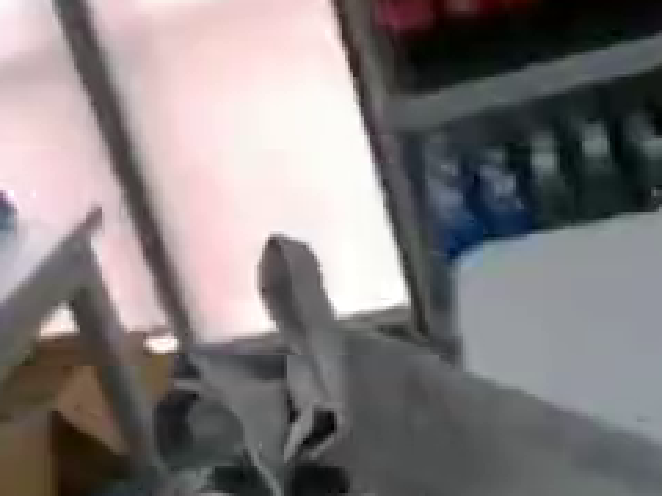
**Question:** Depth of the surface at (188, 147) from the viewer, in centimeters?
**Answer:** 205.9

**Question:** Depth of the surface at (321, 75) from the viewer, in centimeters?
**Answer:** 197.3

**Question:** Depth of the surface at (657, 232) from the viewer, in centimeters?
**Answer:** 57.4

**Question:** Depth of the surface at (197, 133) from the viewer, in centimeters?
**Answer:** 204.7

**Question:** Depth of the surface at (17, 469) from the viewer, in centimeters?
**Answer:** 181.7

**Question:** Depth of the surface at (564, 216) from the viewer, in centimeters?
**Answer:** 138.3

